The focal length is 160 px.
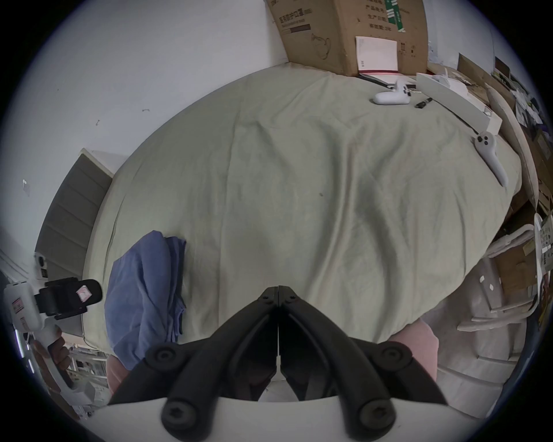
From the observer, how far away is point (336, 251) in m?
0.163

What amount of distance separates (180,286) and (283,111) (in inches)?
15.56

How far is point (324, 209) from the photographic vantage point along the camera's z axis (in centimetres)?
18.8

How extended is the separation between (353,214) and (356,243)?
0.115ft

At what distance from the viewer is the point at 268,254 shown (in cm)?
18.3

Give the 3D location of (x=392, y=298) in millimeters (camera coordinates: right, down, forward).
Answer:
(114, 76, 123)

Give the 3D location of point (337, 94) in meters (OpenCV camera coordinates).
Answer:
(0.153, -0.318, 0.311)

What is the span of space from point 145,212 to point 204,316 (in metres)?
0.304

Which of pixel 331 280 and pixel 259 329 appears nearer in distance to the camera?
pixel 259 329

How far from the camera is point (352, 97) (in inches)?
11.47

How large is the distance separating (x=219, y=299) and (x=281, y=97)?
47.9 centimetres

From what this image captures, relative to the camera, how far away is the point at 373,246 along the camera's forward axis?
0.153 metres

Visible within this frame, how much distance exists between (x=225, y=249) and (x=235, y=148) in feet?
0.675

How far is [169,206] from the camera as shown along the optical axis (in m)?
0.283

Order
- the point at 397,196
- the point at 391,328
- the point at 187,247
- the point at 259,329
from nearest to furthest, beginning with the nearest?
the point at 259,329 < the point at 391,328 < the point at 397,196 < the point at 187,247

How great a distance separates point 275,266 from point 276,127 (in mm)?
264

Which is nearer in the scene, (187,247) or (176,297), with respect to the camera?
(176,297)

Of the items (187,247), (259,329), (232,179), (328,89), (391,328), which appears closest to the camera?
(259,329)

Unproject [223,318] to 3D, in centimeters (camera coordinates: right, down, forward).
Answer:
(-6.2, 11.2, 16.2)

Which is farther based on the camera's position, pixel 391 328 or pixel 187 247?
pixel 187 247

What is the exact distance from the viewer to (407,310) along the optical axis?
11.2 cm

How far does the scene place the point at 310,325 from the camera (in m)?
0.060

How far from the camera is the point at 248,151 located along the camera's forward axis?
11.00 inches
